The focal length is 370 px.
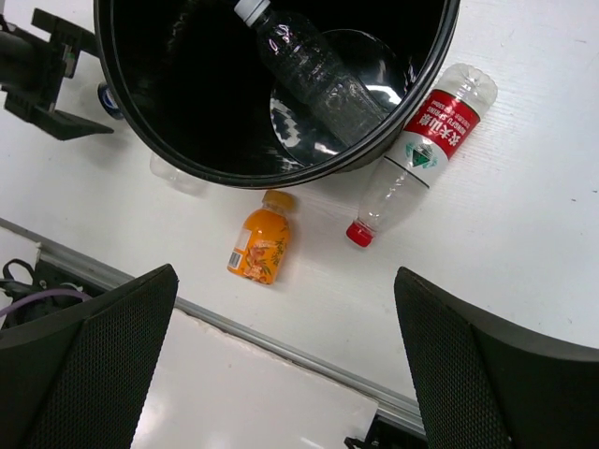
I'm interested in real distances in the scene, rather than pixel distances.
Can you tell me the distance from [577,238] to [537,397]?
1.467ft

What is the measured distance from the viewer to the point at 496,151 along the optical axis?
0.426 metres

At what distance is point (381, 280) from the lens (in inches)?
18.76

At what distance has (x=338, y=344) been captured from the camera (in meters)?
0.501

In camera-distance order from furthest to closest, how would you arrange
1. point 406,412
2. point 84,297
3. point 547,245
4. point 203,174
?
point 84,297, point 406,412, point 547,245, point 203,174

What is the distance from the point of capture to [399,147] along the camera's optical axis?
0.404 meters

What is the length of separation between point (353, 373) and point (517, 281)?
0.239 metres

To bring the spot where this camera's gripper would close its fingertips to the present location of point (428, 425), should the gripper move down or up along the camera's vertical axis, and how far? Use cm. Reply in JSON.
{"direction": "down", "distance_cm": 4.2}

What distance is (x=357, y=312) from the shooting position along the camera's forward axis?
0.489m

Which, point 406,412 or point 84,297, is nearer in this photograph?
point 406,412

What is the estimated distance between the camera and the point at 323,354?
508mm

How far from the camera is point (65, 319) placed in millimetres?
90

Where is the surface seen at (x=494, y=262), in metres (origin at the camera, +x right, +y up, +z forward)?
(0.233, -0.039, 0.436)

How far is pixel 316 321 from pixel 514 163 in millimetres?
316

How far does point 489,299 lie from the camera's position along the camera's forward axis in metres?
0.441

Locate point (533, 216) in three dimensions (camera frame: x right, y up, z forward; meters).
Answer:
(0.271, 0.016, 0.421)

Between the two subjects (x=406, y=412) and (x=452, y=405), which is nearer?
(x=452, y=405)

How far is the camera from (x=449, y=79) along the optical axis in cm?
38.9

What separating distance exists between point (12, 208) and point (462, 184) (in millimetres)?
742

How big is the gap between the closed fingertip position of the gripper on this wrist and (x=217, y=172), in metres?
0.114

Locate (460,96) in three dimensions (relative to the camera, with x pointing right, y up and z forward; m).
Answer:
(0.169, 0.140, 0.381)

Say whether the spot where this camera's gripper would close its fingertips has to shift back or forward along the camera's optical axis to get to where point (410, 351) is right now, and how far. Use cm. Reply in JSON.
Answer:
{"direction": "back", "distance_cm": 2.2}

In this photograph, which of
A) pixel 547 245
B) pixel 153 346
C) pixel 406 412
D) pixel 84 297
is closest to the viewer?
pixel 153 346

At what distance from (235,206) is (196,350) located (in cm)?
23.0

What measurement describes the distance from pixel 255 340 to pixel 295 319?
0.071 metres

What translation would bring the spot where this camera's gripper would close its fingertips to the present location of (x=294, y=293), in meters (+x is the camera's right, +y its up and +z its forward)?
(-0.001, -0.072, 0.363)

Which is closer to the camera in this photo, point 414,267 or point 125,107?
point 125,107
